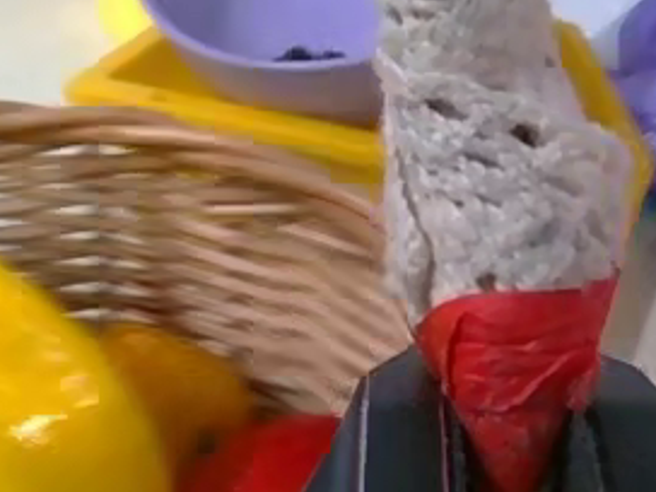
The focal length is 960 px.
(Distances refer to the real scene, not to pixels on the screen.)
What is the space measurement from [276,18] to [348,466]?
0.31 metres

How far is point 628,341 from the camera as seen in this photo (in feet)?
1.11

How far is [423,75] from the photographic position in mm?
79

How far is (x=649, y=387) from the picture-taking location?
77mm

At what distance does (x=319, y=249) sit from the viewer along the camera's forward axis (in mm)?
215

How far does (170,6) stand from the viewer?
0.35 meters

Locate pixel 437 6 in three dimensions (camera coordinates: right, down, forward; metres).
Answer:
(0.009, -0.020, 0.080)

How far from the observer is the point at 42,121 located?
0.23 m

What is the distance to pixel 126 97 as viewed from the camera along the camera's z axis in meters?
0.32

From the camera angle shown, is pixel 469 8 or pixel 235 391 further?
pixel 235 391

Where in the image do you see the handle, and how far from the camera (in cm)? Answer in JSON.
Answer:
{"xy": [481, 75], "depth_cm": 7.8}

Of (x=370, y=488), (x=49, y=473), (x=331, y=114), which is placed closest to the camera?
(x=370, y=488)

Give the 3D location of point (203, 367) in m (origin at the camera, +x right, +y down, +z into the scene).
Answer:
(-0.030, 0.030, 0.232)

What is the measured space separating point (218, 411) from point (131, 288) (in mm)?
41

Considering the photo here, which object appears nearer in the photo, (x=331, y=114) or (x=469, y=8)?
(x=469, y=8)

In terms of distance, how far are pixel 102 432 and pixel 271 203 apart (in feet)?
0.22

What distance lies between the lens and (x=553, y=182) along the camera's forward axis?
7.3 centimetres

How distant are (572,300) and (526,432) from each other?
11 mm
